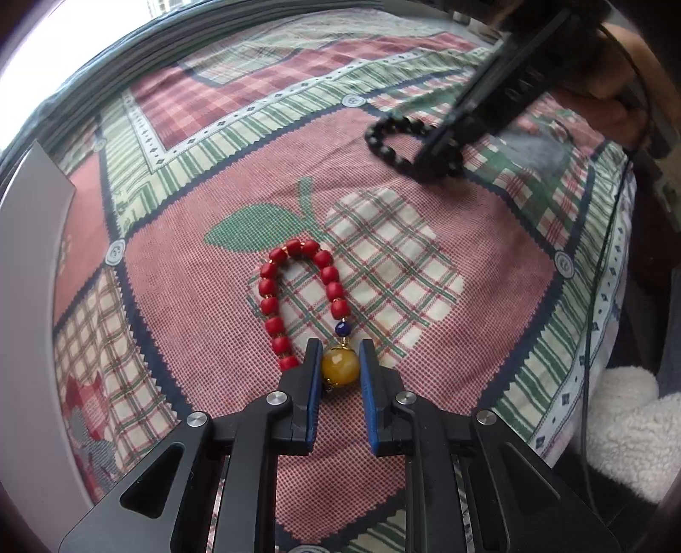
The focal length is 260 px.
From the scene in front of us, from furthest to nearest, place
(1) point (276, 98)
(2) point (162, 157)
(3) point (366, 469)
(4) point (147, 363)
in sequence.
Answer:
(1) point (276, 98), (2) point (162, 157), (4) point (147, 363), (3) point (366, 469)

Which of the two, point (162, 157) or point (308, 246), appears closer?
point (308, 246)

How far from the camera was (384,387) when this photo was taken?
8.3 centimetres

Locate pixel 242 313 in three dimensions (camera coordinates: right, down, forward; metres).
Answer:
(-0.051, 0.017, 0.134)

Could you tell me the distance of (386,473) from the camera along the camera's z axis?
9.6cm

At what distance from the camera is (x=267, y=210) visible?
15.9 centimetres

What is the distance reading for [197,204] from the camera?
6.42 inches

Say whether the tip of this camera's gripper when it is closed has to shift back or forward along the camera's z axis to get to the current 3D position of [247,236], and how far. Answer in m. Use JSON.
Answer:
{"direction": "forward", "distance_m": 0.022}

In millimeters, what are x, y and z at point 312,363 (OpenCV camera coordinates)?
(-10, 31, 98)

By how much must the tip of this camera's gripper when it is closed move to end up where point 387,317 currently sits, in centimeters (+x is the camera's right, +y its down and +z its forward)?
(2.5, -1.7, 0.1)

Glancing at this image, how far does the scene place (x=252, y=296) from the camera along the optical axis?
0.137 metres

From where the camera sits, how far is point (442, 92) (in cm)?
22.5

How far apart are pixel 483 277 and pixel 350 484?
0.128 m

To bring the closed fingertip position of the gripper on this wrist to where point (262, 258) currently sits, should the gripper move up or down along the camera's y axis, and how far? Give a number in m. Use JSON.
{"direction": "up", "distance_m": 0.048}

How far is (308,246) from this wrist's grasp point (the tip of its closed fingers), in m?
0.058

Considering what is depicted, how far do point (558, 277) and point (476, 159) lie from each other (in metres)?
0.116

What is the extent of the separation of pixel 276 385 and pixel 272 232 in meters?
0.088

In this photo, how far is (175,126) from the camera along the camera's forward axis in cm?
20.9

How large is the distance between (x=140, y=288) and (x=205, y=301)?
55mm

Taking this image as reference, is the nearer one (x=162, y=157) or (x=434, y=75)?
(x=162, y=157)

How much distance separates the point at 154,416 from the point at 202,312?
0.233ft

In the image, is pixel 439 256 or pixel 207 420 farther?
pixel 439 256

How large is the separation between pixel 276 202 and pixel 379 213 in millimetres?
66

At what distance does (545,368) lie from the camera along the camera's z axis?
116 millimetres

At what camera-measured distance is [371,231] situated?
0.152 m

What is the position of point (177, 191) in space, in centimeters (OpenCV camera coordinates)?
(-12.6, -7.1, 16.9)

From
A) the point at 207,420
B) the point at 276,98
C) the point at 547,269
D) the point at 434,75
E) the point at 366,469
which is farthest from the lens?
the point at 434,75
